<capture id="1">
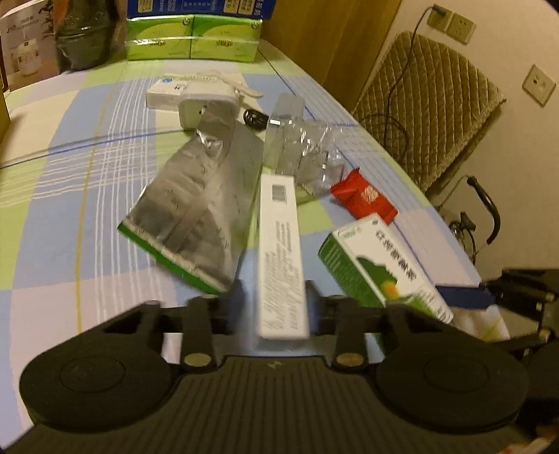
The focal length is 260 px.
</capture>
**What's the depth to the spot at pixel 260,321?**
Roughly 12cm.

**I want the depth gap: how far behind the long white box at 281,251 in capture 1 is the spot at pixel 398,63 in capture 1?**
Roughly 50cm.

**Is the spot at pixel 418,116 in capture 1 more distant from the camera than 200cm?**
No.

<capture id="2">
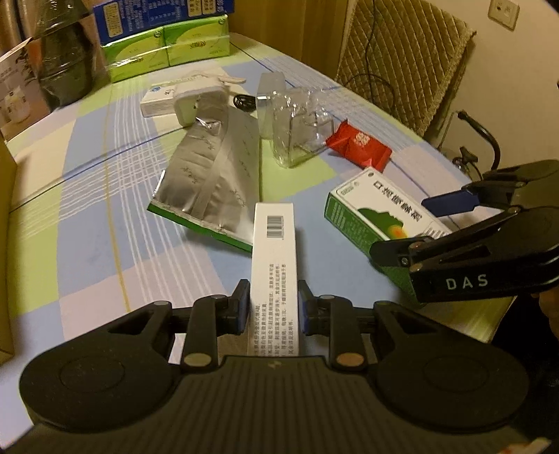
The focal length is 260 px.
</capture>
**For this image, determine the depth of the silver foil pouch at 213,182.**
Roughly 19cm.

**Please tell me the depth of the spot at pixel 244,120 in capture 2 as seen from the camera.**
Roughly 25cm.

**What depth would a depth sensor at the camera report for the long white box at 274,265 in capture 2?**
Roughly 14cm.

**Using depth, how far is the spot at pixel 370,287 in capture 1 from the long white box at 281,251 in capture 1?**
Roughly 7cm.

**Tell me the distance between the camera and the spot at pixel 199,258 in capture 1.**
Roughly 16cm.

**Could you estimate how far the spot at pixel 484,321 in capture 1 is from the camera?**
Roughly 20cm.

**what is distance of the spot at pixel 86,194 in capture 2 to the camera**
Roughly 24cm.

